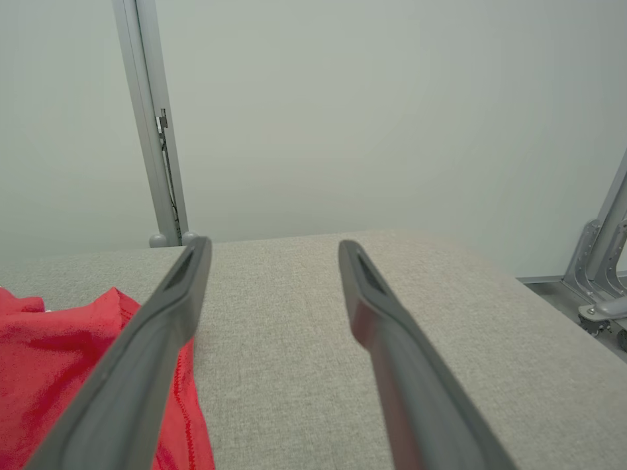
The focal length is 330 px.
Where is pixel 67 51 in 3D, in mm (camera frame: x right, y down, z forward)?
(-416, -312, 493)

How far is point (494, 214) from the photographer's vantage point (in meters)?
0.783

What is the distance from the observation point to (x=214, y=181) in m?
0.643

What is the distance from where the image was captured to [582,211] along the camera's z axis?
81.8cm

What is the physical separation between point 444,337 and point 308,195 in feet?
1.522

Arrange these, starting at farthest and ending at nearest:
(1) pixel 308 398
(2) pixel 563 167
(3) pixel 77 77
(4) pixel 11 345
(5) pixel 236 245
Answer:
(2) pixel 563 167 → (3) pixel 77 77 → (5) pixel 236 245 → (1) pixel 308 398 → (4) pixel 11 345

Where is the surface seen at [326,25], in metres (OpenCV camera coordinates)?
(0.021, -0.361, 0.554)

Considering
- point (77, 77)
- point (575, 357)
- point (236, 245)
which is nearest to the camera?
point (575, 357)

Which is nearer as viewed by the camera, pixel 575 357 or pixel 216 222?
pixel 575 357

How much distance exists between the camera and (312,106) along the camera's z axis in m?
0.610

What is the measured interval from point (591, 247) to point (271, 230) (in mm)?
761

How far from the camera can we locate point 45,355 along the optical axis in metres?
0.165

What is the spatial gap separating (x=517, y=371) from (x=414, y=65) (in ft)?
1.788

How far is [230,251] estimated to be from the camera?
1.292ft

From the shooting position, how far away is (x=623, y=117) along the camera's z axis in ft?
2.361

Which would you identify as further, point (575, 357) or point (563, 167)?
point (563, 167)

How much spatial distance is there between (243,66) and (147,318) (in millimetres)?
590

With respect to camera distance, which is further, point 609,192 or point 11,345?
point 609,192

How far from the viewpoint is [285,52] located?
1.841 ft

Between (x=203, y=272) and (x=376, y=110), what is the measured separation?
0.617 meters

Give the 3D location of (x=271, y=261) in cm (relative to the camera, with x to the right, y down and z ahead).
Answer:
(-4.9, 3.0, 36.8)

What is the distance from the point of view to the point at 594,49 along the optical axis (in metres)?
0.640

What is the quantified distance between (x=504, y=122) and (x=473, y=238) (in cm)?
26.4
